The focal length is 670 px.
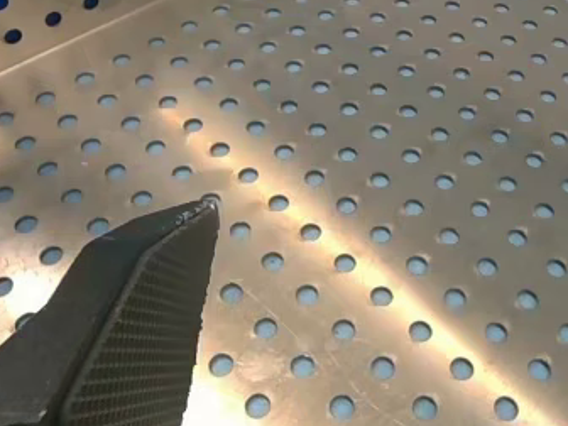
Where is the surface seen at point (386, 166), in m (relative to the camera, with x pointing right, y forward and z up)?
(0.038, 0.247, 0.018)

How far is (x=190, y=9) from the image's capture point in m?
0.30

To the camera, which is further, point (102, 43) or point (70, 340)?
point (102, 43)

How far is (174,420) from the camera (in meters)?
0.09

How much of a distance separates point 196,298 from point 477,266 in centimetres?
14.8

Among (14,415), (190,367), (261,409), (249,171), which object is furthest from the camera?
(249,171)

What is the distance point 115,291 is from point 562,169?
0.21 meters

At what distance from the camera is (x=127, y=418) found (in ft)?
0.24

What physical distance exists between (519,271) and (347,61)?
0.384 ft

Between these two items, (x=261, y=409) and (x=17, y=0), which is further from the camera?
(x=17, y=0)

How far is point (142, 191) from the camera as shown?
243 mm

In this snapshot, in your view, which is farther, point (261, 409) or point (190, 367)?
point (261, 409)

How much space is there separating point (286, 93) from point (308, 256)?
0.255ft

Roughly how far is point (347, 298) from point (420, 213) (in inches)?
1.74

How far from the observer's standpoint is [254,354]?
206mm

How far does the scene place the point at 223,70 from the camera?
0.912 feet

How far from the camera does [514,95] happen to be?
0.27 meters

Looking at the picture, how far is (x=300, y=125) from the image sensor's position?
260 mm

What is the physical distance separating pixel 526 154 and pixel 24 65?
20.3 centimetres

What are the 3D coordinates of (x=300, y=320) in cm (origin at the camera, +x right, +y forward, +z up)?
(0.5, 21.2, -3.3)

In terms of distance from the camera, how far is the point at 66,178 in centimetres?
24.6

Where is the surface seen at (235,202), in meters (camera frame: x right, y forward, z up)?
(-0.017, 0.239, 0.004)

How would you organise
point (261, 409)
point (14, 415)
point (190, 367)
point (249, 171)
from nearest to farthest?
point (14, 415) < point (190, 367) < point (261, 409) < point (249, 171)
